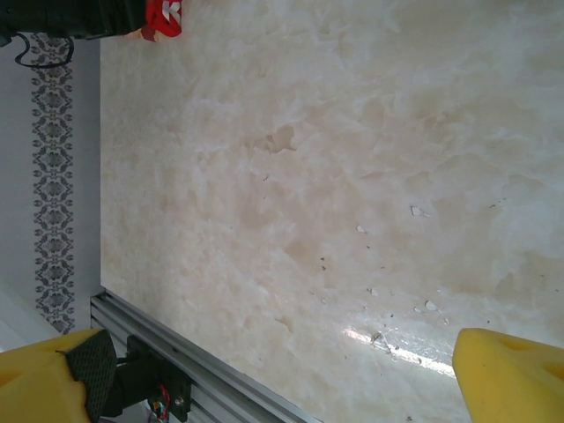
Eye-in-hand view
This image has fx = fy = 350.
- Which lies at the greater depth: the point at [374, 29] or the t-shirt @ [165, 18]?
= t-shirt @ [165, 18]
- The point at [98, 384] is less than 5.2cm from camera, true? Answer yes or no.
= No
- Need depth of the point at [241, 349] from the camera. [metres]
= 0.417
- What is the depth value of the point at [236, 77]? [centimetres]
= 40.4
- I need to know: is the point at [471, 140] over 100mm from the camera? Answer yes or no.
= Yes
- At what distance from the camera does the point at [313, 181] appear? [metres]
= 0.332
